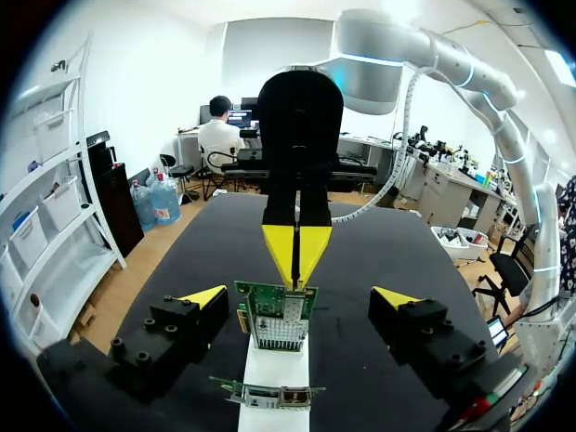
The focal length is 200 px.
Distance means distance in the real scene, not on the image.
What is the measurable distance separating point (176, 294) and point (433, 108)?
3513 millimetres

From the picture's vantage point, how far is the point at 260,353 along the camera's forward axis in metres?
0.200

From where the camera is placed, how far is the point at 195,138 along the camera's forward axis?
8.031 feet

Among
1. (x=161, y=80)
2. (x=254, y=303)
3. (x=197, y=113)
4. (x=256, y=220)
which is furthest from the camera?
(x=197, y=113)

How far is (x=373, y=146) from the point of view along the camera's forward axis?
7.514ft

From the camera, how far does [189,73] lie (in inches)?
80.48

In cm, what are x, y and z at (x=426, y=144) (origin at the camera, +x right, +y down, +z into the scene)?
(142.1, -74.9, 154.6)

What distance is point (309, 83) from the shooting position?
0.119 metres

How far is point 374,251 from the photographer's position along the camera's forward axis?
407 millimetres

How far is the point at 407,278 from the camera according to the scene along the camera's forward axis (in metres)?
0.334

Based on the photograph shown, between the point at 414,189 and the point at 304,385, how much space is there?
2387 mm

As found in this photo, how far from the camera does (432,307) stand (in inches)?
2.42

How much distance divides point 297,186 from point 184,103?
2988mm

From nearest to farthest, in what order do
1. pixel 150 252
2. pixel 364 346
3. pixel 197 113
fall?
pixel 364 346
pixel 150 252
pixel 197 113

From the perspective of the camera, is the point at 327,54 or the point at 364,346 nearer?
the point at 364,346

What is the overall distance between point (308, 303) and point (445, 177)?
1.887m

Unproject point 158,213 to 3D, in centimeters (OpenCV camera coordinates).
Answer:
(-126.1, -3.0, 160.0)

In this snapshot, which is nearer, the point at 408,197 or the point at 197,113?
the point at 408,197

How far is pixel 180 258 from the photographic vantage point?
1.142 feet

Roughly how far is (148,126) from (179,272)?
90.65 inches

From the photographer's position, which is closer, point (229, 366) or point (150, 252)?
point (229, 366)

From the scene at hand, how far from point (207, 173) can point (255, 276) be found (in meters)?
2.613

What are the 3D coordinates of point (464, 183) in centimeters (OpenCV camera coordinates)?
(165.2, -31.5, 125.3)
